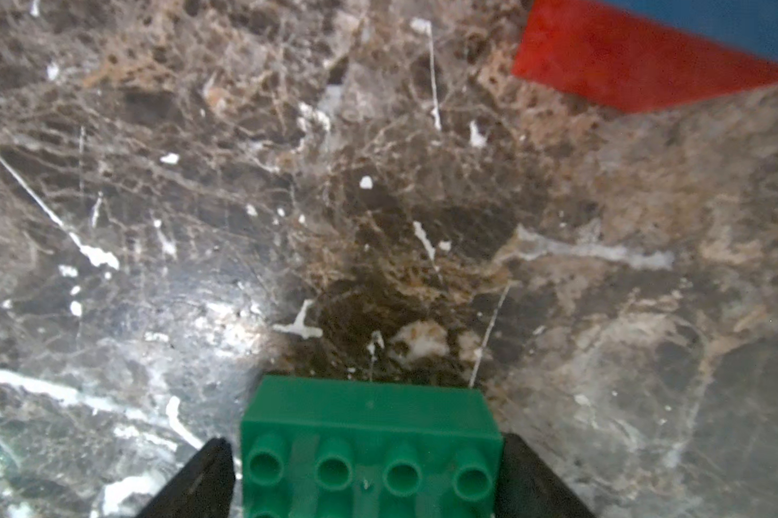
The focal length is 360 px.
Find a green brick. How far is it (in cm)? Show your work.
Position in the image: (370, 460)
Opposite edges: (241, 456), (497, 475)
Size in pixels = sqrt((497 - 241)^2 + (475 - 456)^2) = 257 px
Physical size ≈ 5.9 cm
Distance from the camera = focal length * physical size / size in pixels = 360 * 5.9 / 257 = 8.3 cm
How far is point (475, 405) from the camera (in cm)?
9.5
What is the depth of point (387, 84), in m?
0.089
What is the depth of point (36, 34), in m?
0.089
